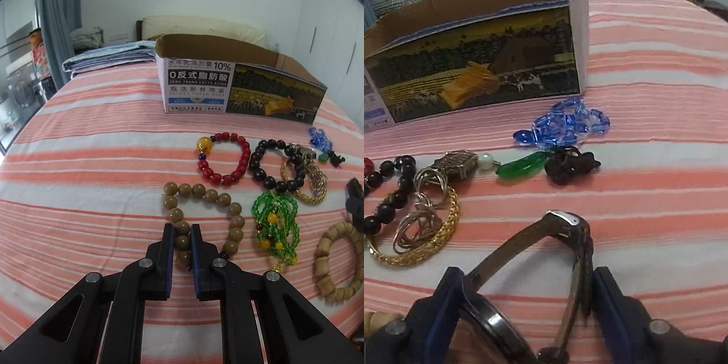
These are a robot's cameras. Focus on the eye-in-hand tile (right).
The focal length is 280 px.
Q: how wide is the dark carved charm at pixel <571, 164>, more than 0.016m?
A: yes
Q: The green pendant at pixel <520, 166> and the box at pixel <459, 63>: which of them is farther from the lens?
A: the box
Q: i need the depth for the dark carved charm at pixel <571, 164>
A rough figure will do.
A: roughly 0.16m
